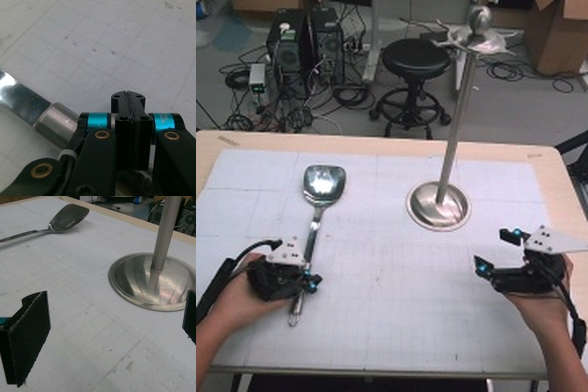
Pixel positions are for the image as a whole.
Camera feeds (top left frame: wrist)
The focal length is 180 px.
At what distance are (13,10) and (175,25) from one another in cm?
13.8

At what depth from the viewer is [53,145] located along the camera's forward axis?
0.088 metres

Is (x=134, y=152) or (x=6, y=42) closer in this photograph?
(x=134, y=152)

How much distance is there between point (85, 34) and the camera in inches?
5.63

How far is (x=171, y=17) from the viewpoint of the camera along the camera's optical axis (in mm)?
149

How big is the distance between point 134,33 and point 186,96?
6.5cm

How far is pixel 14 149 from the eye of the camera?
10.8 cm

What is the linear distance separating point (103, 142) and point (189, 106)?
0.081 metres

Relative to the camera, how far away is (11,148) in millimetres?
109

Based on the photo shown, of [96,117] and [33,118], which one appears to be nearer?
[96,117]

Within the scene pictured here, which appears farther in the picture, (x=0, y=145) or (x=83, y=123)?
(x=0, y=145)

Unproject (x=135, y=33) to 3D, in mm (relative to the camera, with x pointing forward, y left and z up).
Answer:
(142, -31, 52)

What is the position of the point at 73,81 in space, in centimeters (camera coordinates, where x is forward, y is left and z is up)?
(12.6, 1.7, 1.2)

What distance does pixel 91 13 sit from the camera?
152 mm

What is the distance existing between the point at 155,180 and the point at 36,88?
0.309 feet

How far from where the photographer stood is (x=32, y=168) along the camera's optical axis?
5.3cm

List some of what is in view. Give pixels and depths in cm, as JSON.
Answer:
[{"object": "shiny handle", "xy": [1, 84], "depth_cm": 11.9}]

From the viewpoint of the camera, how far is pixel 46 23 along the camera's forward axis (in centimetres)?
14.9
